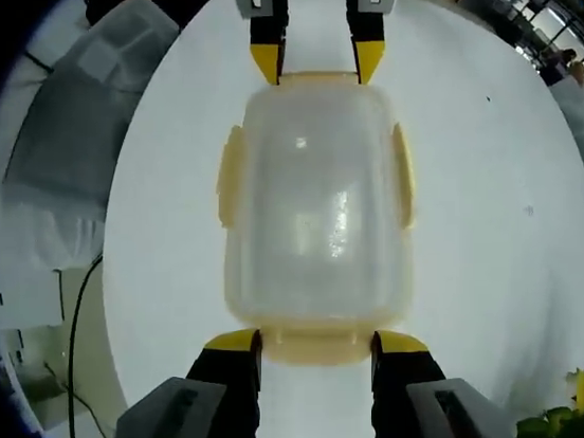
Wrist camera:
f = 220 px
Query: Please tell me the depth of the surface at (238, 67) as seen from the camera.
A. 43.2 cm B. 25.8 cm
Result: B. 25.8 cm
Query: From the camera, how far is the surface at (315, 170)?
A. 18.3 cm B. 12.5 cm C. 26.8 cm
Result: A. 18.3 cm
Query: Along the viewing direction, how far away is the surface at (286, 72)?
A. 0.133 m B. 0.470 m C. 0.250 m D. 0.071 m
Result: C. 0.250 m
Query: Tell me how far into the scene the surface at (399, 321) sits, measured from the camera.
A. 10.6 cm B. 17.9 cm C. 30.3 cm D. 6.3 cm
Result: B. 17.9 cm
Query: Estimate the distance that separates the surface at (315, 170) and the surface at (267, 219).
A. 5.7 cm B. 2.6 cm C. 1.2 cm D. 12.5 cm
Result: A. 5.7 cm
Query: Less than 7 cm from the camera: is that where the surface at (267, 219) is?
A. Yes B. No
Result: B. No
